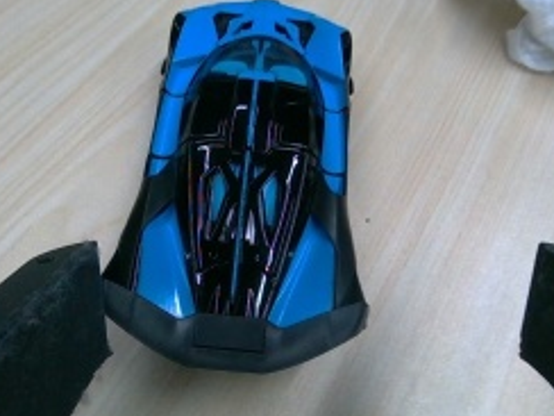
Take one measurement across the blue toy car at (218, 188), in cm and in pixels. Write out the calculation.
Actual size: about 6.1 cm
Edges: (139, 193), (346, 181)
Size in the image = sqrt((346 - 139)^2 + (193 - 181)^2) = 207 px
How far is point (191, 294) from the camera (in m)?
0.125
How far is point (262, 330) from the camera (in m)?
0.121
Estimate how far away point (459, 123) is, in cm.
19.4
